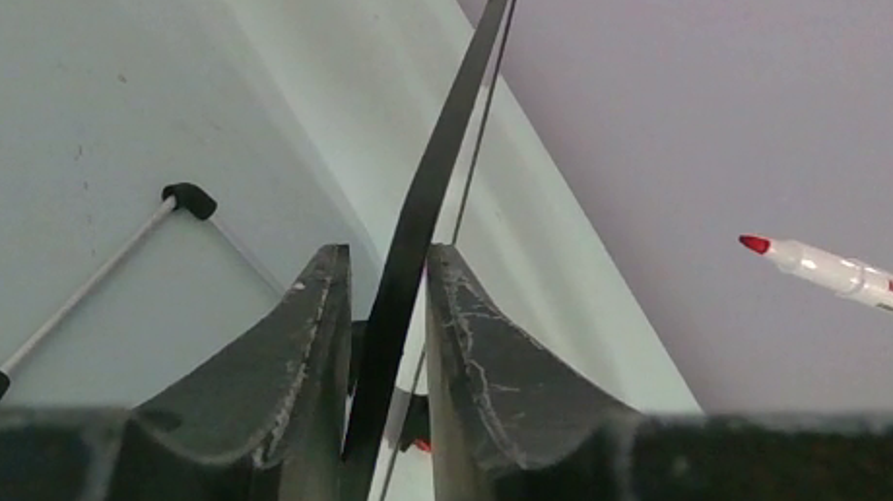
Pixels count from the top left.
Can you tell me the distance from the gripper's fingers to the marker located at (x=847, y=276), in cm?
Approximately 12 cm.
